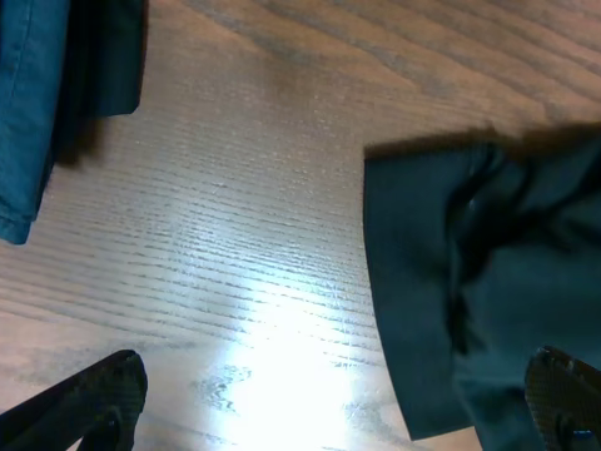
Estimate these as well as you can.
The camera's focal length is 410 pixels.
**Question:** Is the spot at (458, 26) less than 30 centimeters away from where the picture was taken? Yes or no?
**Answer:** Yes.

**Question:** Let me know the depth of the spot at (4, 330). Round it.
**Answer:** 27 centimeters.

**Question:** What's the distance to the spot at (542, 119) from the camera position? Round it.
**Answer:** 23 centimeters.

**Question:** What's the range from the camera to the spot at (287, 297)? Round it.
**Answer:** 26 centimeters.

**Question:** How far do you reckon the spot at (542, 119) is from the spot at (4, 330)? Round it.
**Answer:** 35 centimeters.

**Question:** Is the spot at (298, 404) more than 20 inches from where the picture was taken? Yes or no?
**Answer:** No.

